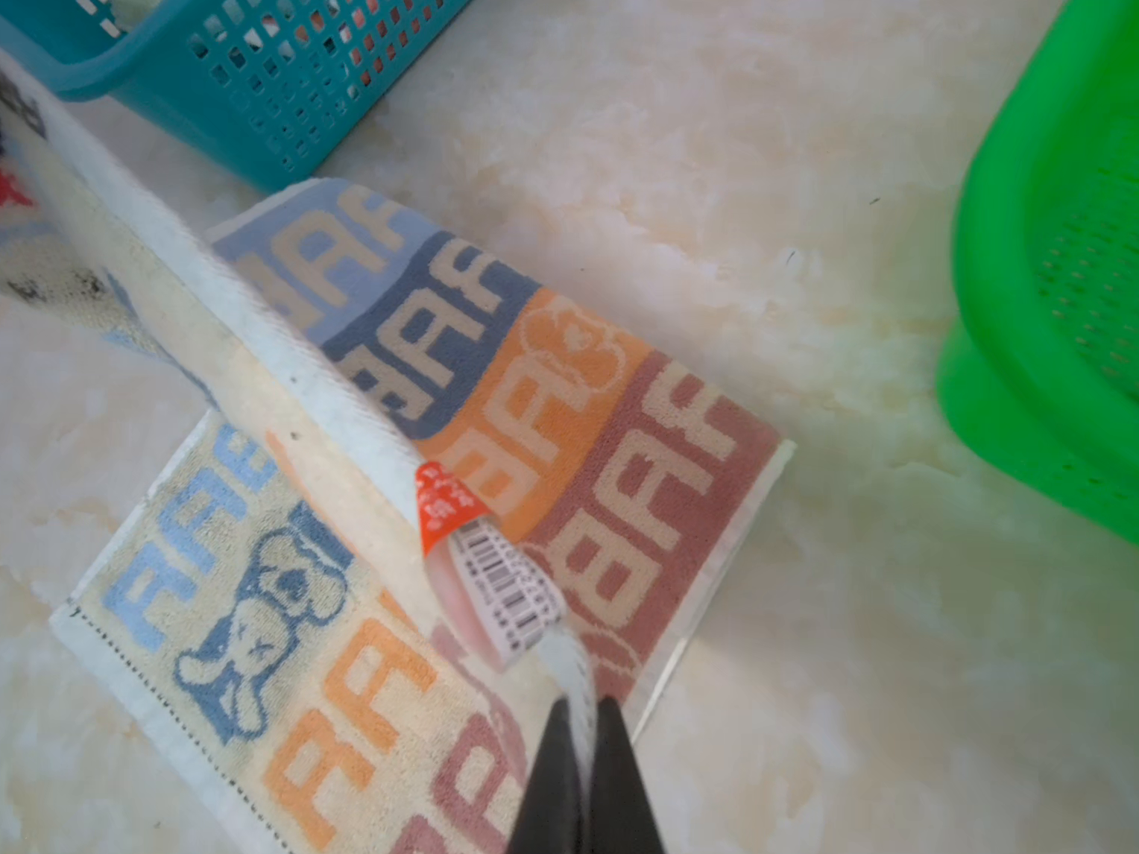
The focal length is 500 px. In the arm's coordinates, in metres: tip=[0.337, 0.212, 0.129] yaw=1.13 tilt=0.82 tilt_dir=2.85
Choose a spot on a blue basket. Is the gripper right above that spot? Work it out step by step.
Blue basket: pixel (254, 73)
Where the gripper would land: (619, 675)
Gap right in the image: about -0.158 m
Gap up in the image: about 0.248 m
Image right, in the arm's axes = (cos(yaw), sin(yaw)) = (cos(1.13), sin(1.13)) = (0.427, 0.904)
Image up, in the arm's axes = (-sin(yaw), cos(yaw)) = (-0.904, 0.427)
Move = gap right * image right + gap up * image up = -0.158 * (0.427, 0.904) + 0.248 * (-0.904, 0.427) = (-0.292, -0.037) m
Target = tip + move = (0.337, 0.212) + (-0.292, -0.037) = (0.045, 0.175) m
Length of the move = sqrt((-0.292)^2 + (-0.037)^2) = 0.294 m
Lined up (within 0.02 m)? 0.294 >= 0.02, so no
